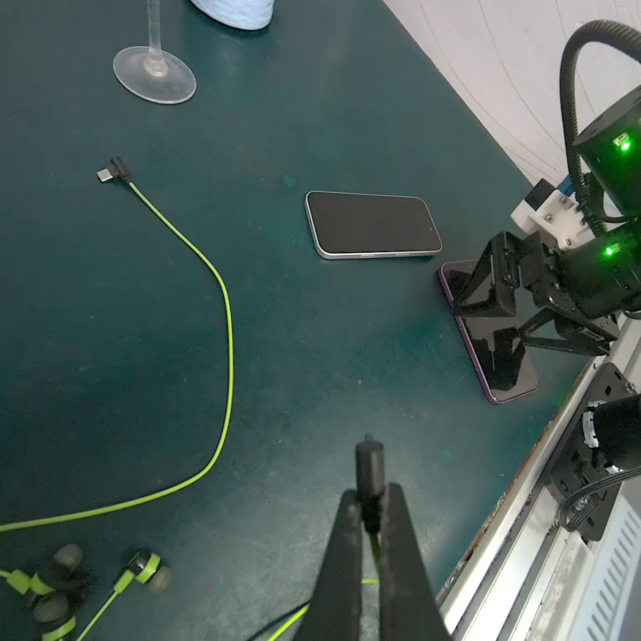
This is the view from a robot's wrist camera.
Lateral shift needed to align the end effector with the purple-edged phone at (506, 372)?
14.6 centimetres right
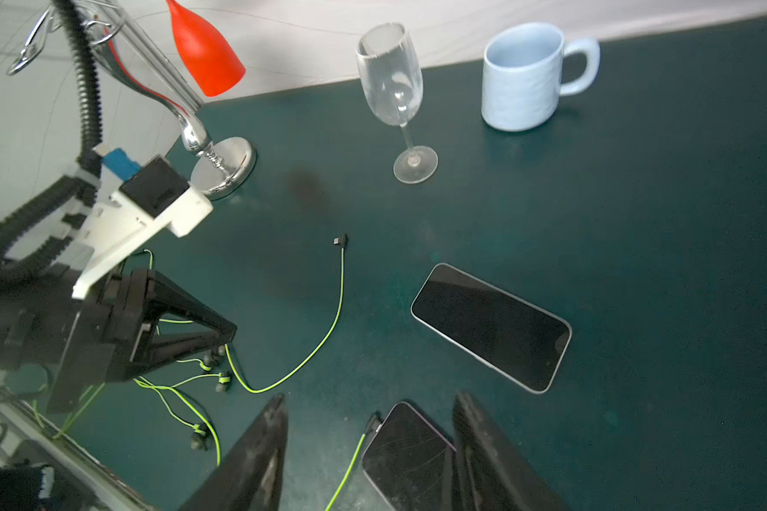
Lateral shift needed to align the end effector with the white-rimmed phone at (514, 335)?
14.8 centimetres right
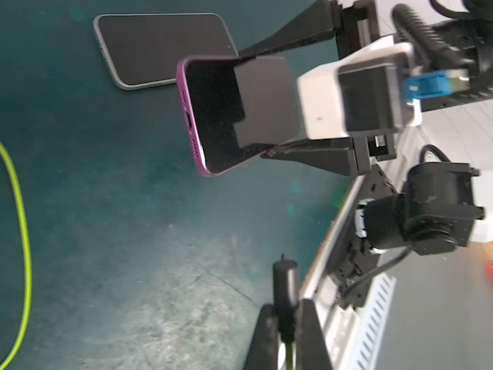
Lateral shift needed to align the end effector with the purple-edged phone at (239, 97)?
3.2 centimetres left
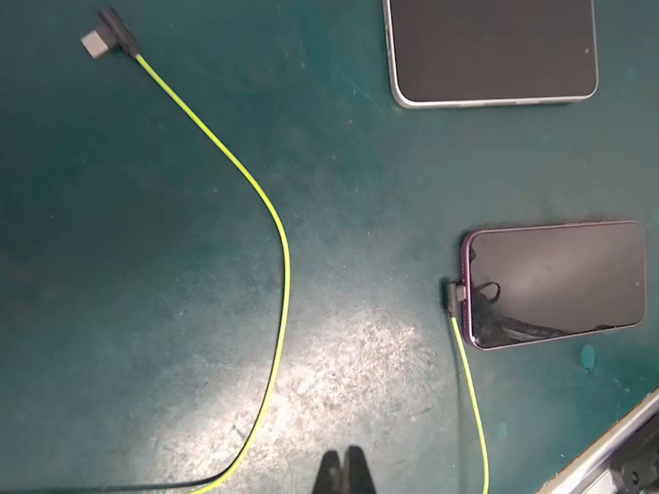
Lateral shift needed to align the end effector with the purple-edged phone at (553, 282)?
14.6 centimetres right
